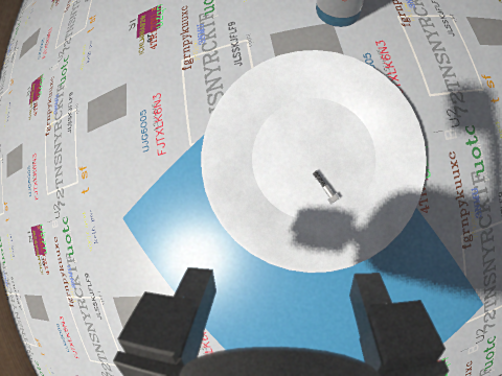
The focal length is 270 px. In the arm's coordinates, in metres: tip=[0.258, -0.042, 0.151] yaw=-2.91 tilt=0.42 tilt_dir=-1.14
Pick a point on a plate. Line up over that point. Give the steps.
Plate: at (302, 138)
Going straight down, the gripper lands at: (292, 253)
Offset right in the image ≈ 0.006 m
Offset up in the image ≈ 0.090 m
Image right, in the arm's axes = (cos(yaw), sin(yaw)) = (cos(-2.91), sin(-2.91)) = (-0.973, -0.230)
Image up, in the arm's axes = (-sin(yaw), cos(yaw)) = (0.230, -0.973)
Move = offset right × image right + offset up × image up = 0.006 × (-0.973, -0.230) + 0.090 × (0.230, -0.973) = (0.015, -0.089) m
Target = tip + move = (0.258, -0.042) + (0.015, -0.089) = (0.273, -0.131) m
Length of the move = √(0.015² + (-0.089)²) = 0.090 m
Lined up to begin with (within 0.02 m)? 0.090 ≥ 0.02, so no
